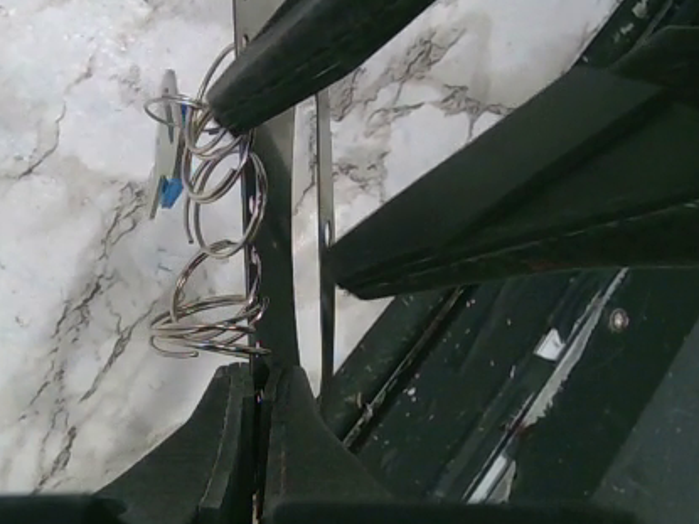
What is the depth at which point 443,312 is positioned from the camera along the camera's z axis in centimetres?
31.6

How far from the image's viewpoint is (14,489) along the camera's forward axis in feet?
0.753

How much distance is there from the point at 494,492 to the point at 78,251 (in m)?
0.221

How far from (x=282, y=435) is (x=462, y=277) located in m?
0.039

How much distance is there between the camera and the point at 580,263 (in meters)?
0.101

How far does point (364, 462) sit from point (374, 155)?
0.452ft

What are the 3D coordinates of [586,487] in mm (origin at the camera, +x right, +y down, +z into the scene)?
(122, 116, 343)

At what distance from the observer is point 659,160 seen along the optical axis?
0.094 m

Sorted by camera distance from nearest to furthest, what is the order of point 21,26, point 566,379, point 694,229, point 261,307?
point 694,229
point 261,307
point 21,26
point 566,379

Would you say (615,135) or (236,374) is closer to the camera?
(615,135)

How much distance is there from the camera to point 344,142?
0.964 ft

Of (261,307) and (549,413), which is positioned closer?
(261,307)

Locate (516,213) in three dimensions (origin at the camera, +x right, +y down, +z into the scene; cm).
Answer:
(2.5, -0.7, 10.5)

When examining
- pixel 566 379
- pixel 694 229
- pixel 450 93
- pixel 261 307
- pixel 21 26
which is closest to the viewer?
pixel 694 229

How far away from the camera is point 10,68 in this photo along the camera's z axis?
236 millimetres

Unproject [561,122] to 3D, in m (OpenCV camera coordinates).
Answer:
(0.035, -0.023, 0.113)

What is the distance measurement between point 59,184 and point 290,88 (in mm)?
174

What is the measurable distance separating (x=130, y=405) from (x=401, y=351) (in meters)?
0.123

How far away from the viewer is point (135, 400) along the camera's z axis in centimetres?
25.0

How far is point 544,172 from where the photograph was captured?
4.15 inches

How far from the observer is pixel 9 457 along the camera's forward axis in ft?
0.752

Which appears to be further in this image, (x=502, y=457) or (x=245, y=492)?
(x=502, y=457)

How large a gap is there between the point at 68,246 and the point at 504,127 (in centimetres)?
18.0
